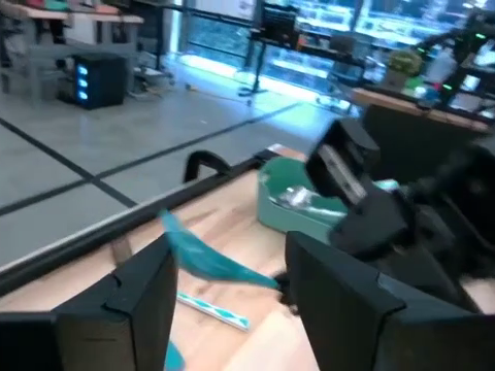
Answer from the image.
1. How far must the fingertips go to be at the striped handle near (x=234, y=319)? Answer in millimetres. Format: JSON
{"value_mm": 302}
